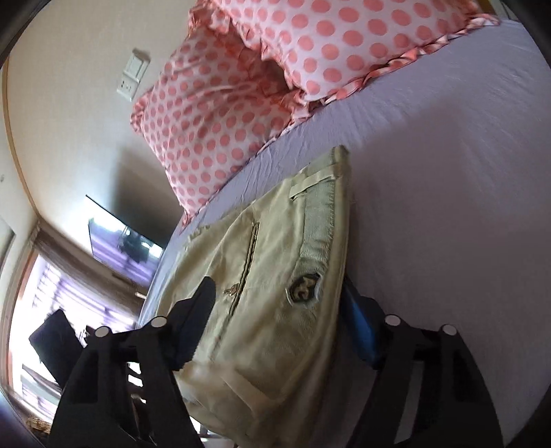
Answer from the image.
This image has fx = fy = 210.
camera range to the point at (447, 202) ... 4.0 in.
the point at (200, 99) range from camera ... 16.7 in.
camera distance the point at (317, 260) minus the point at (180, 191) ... -17.2 in.
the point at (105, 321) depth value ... 90.6 in.
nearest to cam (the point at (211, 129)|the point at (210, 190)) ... The point at (211, 129).
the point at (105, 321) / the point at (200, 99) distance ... 144.6 in.
